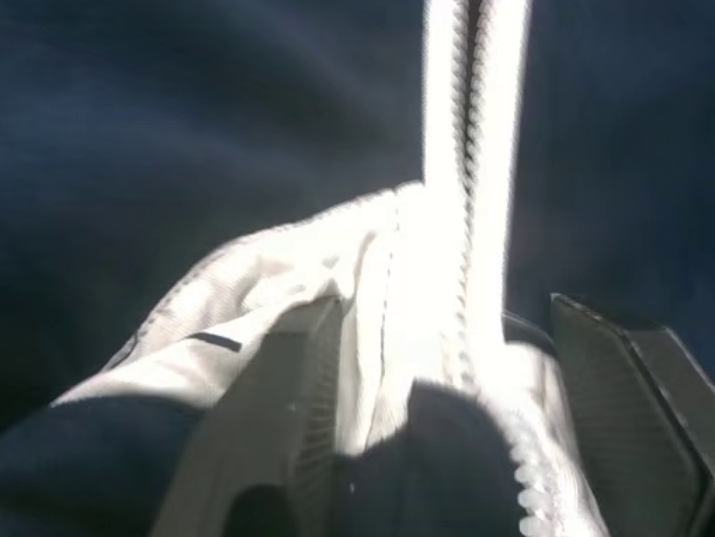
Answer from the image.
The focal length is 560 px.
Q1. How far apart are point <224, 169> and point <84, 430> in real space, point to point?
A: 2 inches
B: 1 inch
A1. A

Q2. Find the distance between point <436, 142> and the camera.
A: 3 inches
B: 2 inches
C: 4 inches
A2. C

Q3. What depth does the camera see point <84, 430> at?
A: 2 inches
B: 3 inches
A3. B

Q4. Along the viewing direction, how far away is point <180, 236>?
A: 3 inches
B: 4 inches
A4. B

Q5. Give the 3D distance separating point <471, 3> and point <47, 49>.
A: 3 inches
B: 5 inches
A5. A

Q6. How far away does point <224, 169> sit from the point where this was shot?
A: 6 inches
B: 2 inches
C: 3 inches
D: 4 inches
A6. D

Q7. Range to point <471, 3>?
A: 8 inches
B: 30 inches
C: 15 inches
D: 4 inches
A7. D

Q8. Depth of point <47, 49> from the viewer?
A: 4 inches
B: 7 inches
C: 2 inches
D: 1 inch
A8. A

